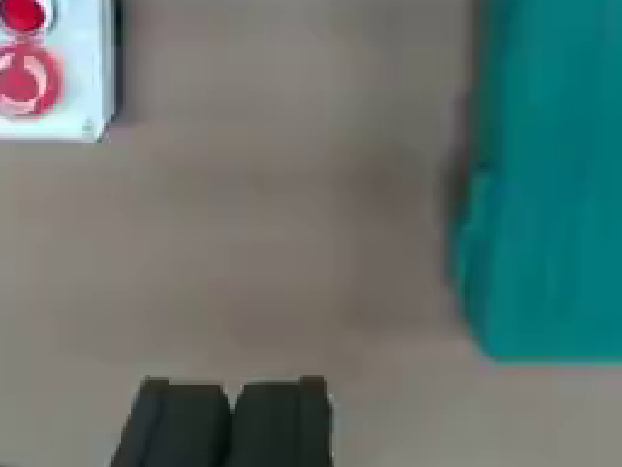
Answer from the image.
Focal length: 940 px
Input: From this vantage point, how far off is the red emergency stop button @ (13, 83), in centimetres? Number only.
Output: 44.9
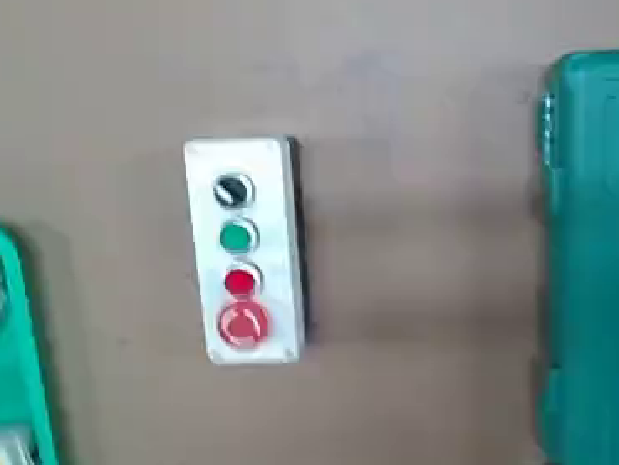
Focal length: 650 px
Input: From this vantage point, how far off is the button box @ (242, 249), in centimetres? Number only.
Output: 48.4
